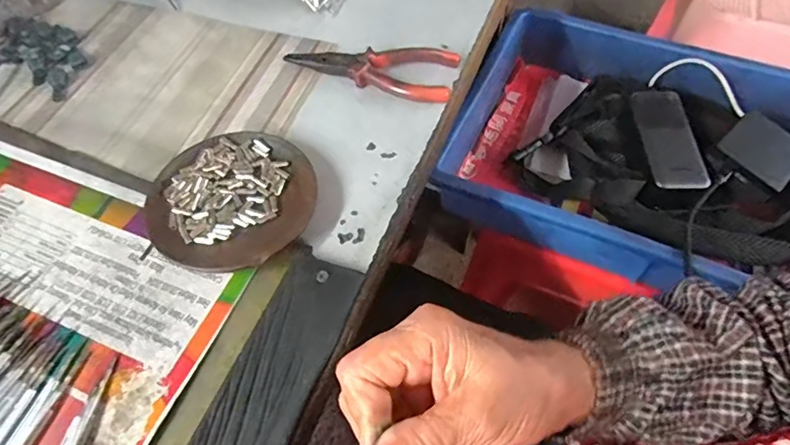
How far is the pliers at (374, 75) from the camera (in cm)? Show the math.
Opposite edges: (283, 59), (461, 59)
Physical span across the line of sight ~ 15.2 cm
Span in the image = 461 - 283 = 178 px
Focal length ~ 500 px
Distance from the camera = focal length * physical span / span in the image = 500 * 15.2 / 178 = 42.7 cm
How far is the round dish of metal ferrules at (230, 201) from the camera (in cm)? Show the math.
Opposite edges: (145, 201), (317, 201)
Physical span across the line of sight ~ 12.1 cm
Span in the image = 317 - 145 = 172 px
Distance from the camera = focal length * physical span / span in the image = 500 * 12.1 / 172 = 35.2 cm
